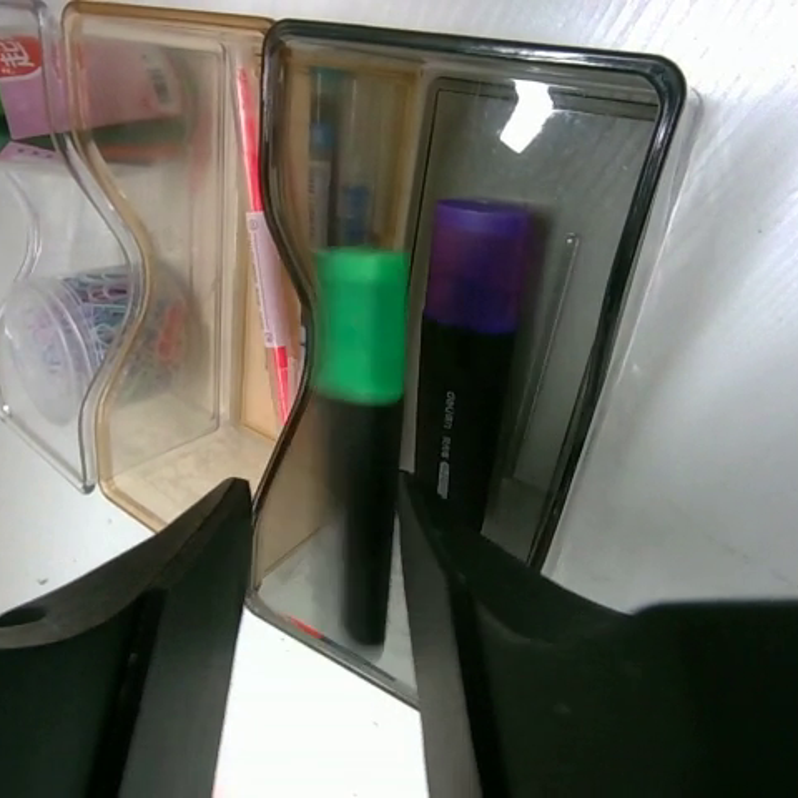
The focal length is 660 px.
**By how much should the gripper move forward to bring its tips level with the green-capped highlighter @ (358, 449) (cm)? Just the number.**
2.0

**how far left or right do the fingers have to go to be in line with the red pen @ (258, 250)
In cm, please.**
left by 2.6

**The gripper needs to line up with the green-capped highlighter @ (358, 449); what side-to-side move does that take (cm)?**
right by 0.8

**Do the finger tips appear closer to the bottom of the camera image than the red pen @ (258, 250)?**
yes

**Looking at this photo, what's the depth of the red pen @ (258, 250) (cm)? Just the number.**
23.3

